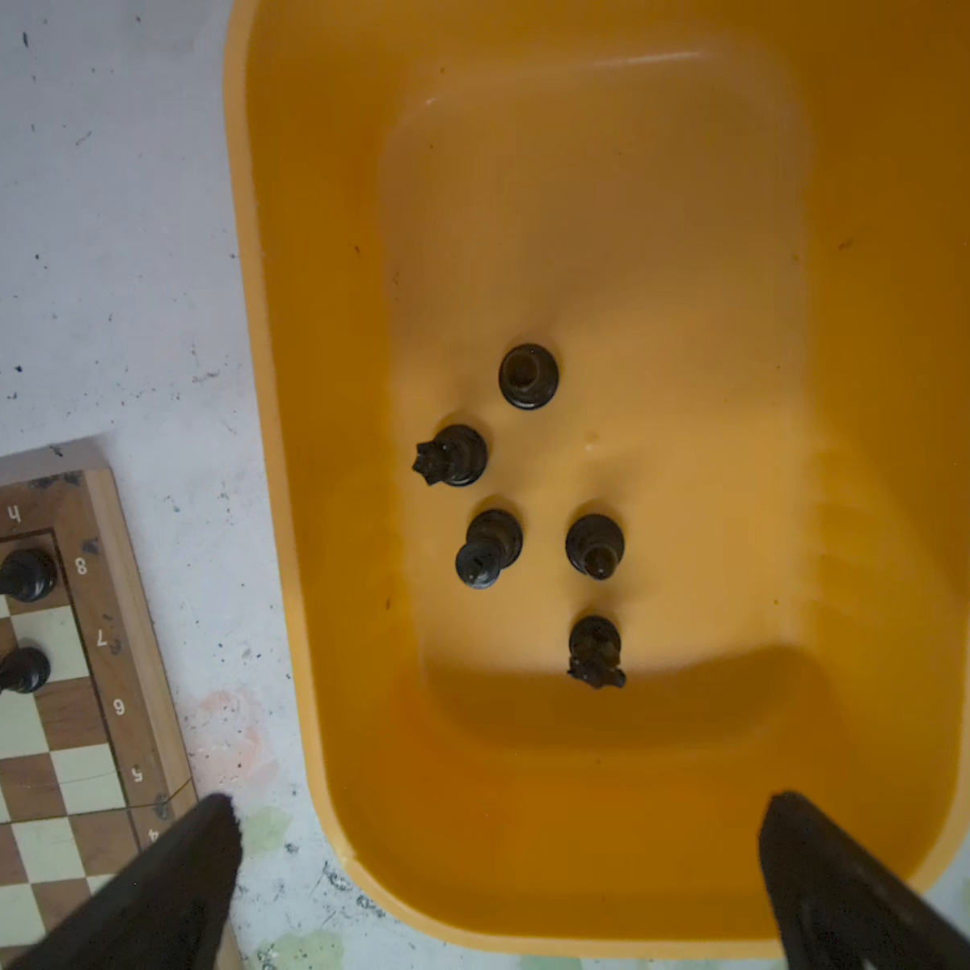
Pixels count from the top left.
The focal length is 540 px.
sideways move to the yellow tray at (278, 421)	Left: 5.2 cm.
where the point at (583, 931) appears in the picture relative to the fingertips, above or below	Below.
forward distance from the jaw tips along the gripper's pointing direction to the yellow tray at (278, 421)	6.4 cm.
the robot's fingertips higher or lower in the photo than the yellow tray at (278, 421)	Lower.
